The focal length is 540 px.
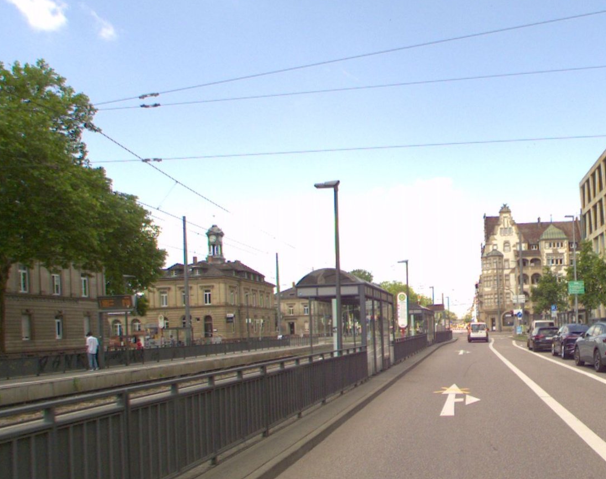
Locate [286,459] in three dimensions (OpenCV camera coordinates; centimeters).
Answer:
(-17, 239, 594)

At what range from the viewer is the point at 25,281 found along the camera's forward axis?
52.6 metres

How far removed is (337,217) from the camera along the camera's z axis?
12.5m

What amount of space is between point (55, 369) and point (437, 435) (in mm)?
23063

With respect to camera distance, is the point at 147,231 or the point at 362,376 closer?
the point at 362,376

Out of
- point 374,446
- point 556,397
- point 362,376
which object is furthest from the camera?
point 362,376

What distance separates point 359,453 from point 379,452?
9.8 inches

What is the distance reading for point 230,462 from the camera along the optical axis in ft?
19.4

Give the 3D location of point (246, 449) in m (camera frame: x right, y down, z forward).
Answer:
(-0.63, 2.44, 6.51)

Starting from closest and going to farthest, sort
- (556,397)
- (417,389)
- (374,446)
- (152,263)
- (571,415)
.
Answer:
(374,446), (571,415), (556,397), (417,389), (152,263)

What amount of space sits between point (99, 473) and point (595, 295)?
3700cm

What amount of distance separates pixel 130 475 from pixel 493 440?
4249 mm

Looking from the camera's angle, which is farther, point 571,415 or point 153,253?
point 153,253

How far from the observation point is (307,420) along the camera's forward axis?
26.8 feet

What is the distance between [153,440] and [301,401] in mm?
3919

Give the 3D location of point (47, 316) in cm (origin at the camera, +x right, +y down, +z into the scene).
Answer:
(-2057, 697, 5371)

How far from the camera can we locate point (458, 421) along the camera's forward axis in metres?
7.89

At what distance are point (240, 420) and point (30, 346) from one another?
50.0 metres

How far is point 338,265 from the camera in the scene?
12.4 metres

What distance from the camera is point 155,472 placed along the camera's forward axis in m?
4.78

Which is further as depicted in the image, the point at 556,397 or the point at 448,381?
the point at 448,381

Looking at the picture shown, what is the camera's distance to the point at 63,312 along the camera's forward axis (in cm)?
5552

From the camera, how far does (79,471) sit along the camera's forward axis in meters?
4.02
